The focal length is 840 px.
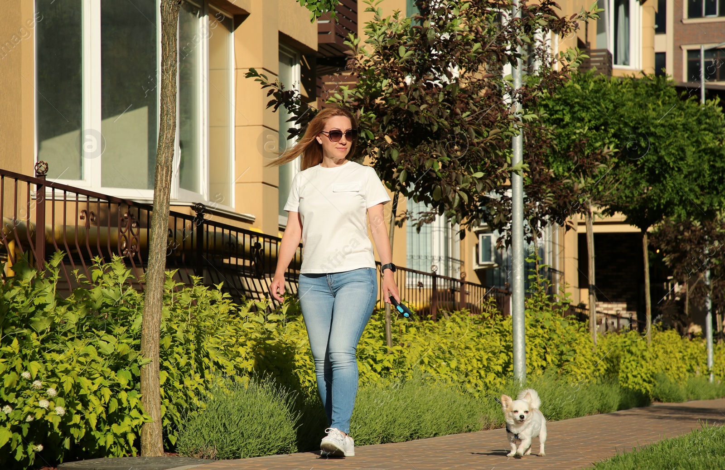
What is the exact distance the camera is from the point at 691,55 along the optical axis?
50.3m

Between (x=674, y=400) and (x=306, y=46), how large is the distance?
9345 millimetres

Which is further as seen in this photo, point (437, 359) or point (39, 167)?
point (437, 359)

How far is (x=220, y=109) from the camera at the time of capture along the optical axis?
39.8 ft

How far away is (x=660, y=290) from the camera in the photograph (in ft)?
110

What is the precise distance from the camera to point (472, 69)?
9391 mm

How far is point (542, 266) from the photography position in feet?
43.0

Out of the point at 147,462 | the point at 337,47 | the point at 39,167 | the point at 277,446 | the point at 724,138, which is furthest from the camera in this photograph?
the point at 724,138

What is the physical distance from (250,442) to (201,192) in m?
6.28

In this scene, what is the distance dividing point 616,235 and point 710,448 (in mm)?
28050

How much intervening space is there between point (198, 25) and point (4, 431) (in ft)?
26.4

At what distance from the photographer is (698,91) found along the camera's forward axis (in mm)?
34219

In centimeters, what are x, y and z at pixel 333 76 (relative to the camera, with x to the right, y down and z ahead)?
(-54, -294, 1568)

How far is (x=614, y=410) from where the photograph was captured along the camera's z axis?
11805 millimetres

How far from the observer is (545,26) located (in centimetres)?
950

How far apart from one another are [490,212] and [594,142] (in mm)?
6470

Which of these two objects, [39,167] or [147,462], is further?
[39,167]

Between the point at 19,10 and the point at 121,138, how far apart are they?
1.81 m

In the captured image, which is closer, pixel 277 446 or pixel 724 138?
pixel 277 446

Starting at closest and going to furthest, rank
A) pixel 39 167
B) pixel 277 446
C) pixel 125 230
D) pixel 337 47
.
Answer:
pixel 277 446 < pixel 39 167 < pixel 125 230 < pixel 337 47

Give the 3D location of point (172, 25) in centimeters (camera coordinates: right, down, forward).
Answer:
(-122, -135, 542)

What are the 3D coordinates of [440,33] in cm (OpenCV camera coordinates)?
(84, -215, 900)

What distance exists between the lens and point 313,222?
545cm
